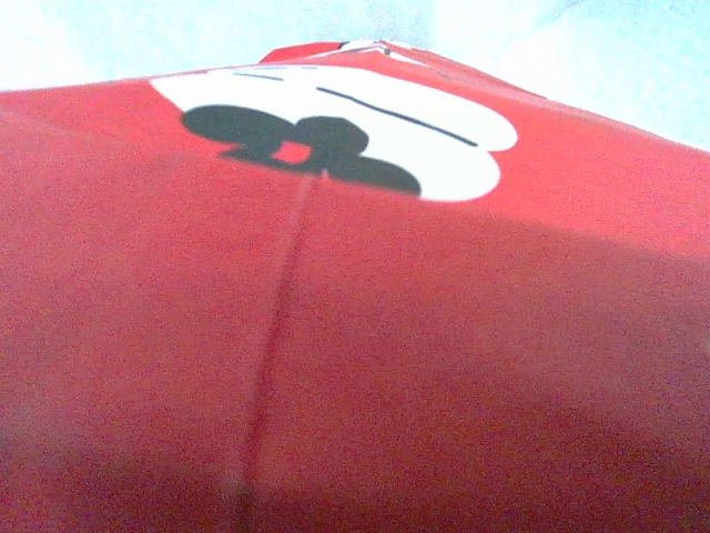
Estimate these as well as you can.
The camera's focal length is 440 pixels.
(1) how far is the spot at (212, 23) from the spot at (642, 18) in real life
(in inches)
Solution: 9.1in or so.
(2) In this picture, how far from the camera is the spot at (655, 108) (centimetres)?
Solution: 23.7cm from the camera.
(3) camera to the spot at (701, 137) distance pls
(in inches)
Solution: It's 9.4in away.
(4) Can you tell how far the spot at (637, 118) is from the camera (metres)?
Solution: 0.240m, roughly.
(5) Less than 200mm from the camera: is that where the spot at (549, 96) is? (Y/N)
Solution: N
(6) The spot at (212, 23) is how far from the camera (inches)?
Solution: That's 9.6in.
